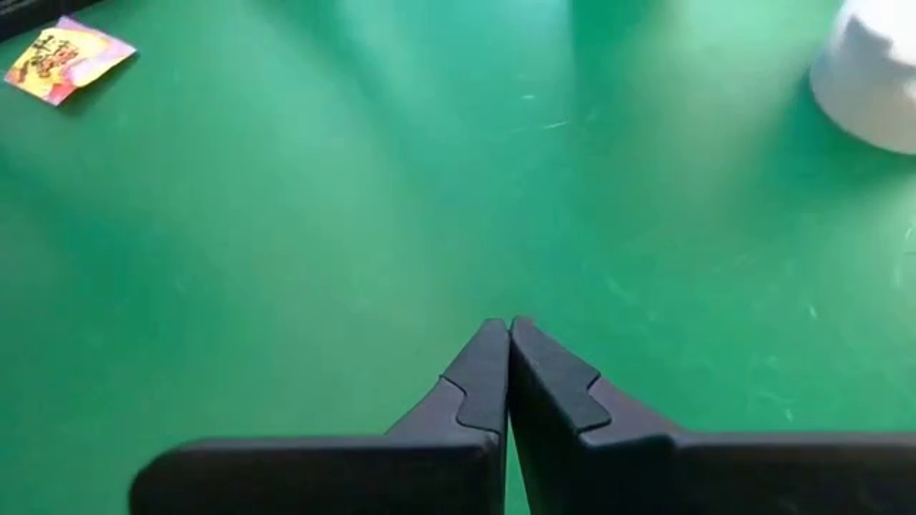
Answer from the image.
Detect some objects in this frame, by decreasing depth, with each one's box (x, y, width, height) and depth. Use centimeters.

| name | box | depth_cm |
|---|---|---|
| colorful snack packet | [4, 17, 132, 89] | 37.7 |
| white cup | [810, 0, 106, 154] | 26.8 |

